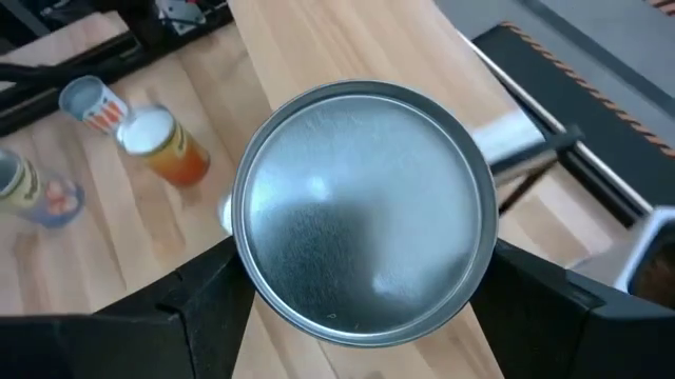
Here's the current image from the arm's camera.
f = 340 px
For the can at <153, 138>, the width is 5.6 centimeters.
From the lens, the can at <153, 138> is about 38.3 centimeters away.
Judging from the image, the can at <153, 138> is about 11.4 centimeters long.
